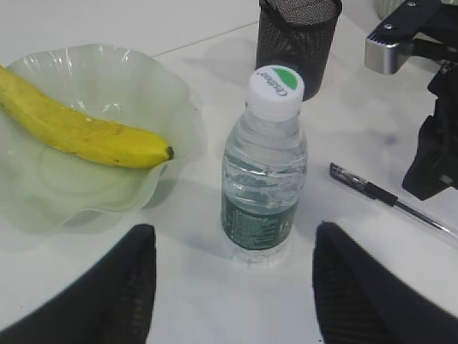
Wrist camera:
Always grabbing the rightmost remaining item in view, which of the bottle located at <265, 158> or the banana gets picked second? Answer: The banana
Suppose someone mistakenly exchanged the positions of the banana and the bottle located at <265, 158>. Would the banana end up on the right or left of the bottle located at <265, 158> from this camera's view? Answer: Right
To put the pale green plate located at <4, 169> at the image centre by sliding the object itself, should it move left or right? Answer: Right
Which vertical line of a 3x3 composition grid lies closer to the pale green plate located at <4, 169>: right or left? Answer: Left
